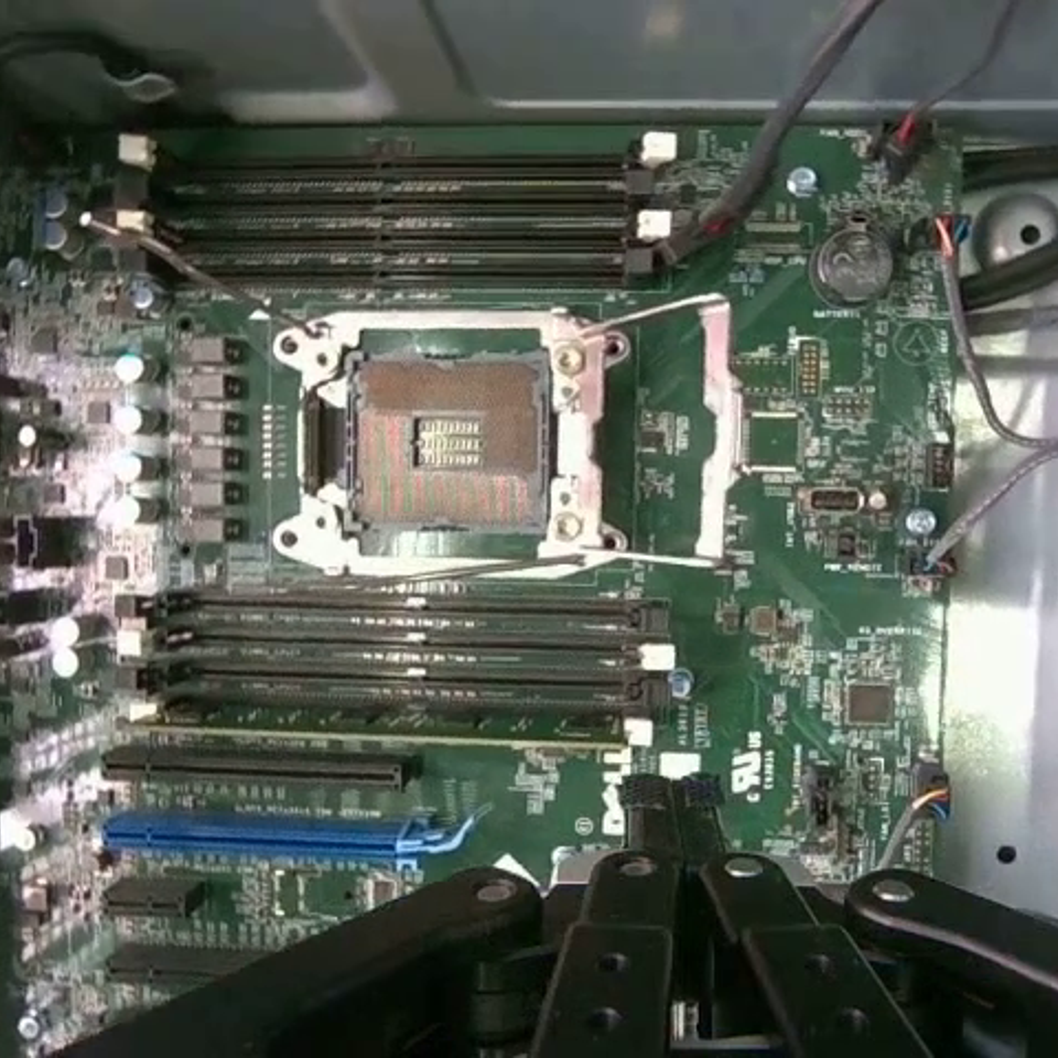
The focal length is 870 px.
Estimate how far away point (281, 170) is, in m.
0.247
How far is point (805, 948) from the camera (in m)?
0.087
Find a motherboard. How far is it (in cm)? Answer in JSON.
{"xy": [803, 554], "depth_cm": 24.7}
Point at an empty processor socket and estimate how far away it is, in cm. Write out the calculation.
Position in the image: (448, 435)
Opposite edges: (351, 444), (547, 444)
Size in the image = 547 - 351 = 196 px
Actual size ≈ 5.7 cm
Depth = focal length × actual size / size in the image = 870 × 5.7 / 196 = 25.3 cm
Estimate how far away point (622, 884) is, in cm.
10.4
